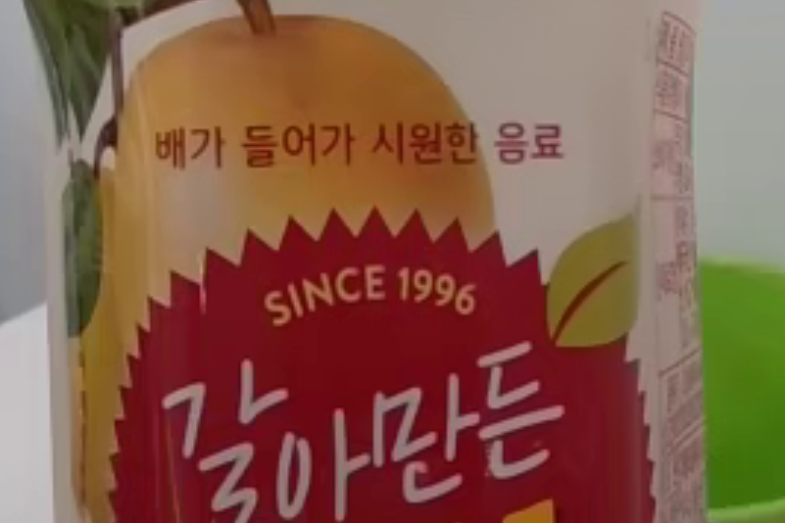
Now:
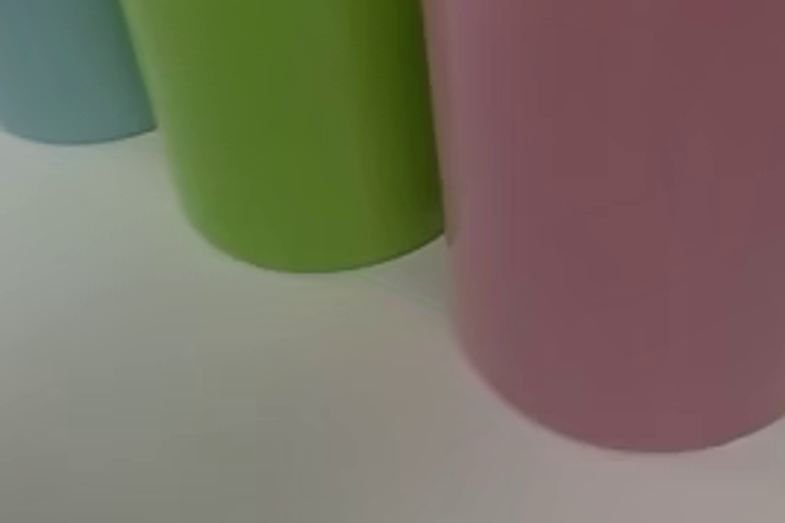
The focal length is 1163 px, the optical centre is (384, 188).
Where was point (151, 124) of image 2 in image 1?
out of view
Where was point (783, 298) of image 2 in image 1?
out of view
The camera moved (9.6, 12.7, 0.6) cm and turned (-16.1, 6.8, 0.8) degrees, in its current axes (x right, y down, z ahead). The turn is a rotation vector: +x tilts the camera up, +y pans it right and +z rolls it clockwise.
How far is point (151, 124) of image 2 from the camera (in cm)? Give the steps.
Same point in image 1: out of view, so can't triangulate
Depth ~ 60.0 cm
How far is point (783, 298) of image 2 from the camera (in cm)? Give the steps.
Same point in image 1: out of view, so can't triangulate
Depth ~ 38.3 cm
